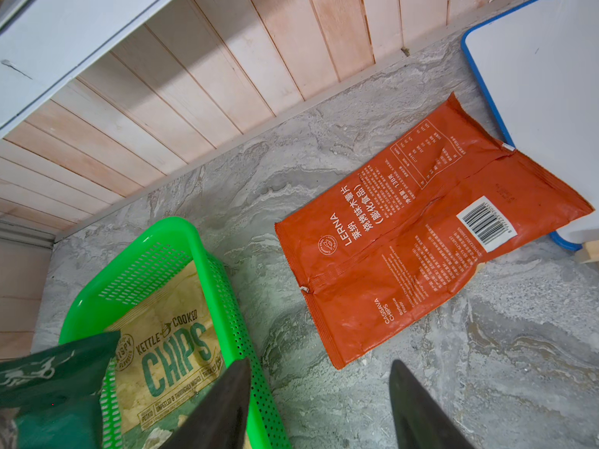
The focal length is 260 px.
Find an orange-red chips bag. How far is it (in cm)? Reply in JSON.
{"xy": [449, 200], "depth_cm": 28.8}
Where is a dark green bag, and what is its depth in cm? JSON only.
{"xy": [33, 410], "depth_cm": 23.5}
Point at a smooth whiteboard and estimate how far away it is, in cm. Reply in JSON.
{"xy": [587, 71], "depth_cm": 28.2}
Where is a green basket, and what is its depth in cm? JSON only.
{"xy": [164, 249], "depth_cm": 37.8}
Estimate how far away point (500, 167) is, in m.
0.274
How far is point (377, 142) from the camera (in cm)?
37.5
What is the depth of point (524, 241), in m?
0.248
